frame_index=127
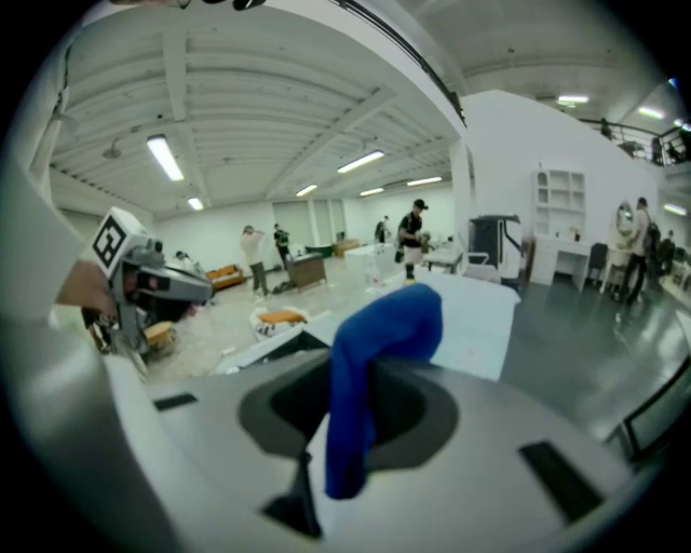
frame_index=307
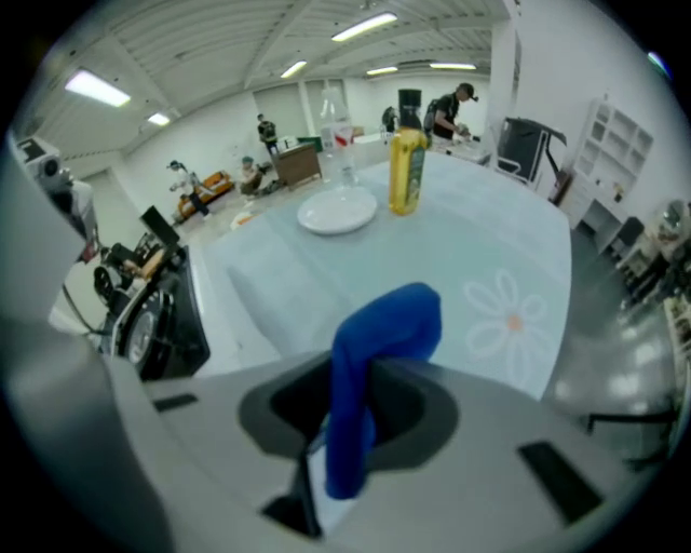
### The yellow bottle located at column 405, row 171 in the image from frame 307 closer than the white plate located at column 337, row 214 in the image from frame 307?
Yes

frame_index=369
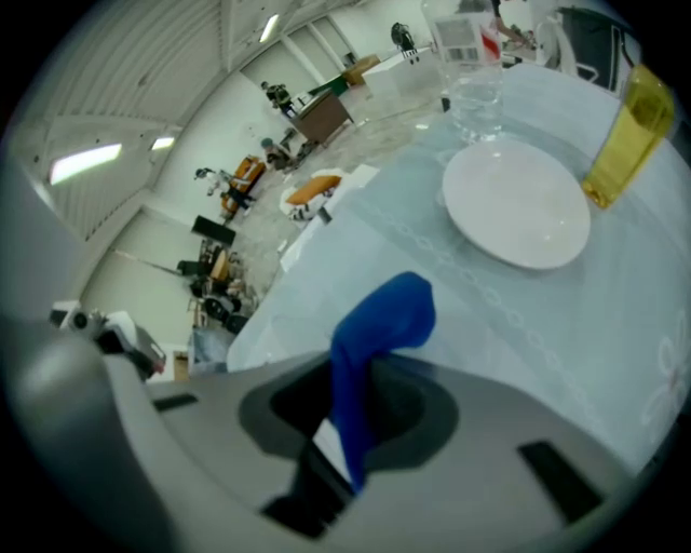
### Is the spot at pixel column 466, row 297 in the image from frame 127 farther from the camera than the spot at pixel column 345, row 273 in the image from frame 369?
Yes

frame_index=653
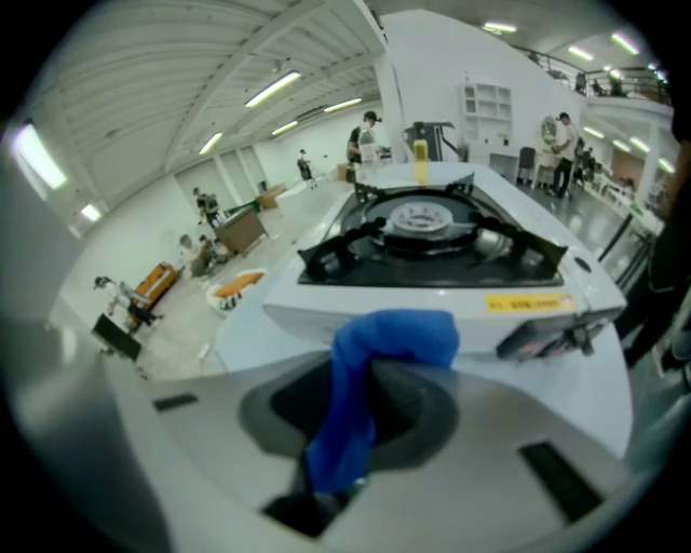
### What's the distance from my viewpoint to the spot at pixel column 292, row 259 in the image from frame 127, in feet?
Approx. 11.4ft

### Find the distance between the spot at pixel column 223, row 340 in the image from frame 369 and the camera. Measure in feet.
Approx. 5.6ft

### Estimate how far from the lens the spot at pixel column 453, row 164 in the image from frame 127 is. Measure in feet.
Approx. 6.9ft

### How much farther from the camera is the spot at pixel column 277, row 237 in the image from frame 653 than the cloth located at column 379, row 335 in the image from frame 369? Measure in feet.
10.0ft

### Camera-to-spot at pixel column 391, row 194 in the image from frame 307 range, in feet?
Approx. 0.9ft

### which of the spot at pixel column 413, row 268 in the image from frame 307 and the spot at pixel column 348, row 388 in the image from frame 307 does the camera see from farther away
The spot at pixel column 413, row 268 in the image from frame 307

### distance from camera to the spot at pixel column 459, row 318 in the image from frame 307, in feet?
Approx. 0.5ft

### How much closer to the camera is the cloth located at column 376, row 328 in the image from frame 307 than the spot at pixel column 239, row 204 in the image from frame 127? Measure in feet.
15.1ft

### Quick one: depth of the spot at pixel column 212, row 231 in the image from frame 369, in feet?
Approx. 9.9ft

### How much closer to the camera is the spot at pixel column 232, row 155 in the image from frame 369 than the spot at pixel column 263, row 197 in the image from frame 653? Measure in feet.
5.1ft

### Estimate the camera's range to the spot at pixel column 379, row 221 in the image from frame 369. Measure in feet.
Approx. 0.6ft

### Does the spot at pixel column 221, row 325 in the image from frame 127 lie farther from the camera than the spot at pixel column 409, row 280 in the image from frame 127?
Yes

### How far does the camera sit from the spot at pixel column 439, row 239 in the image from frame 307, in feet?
Approx. 0.8ft

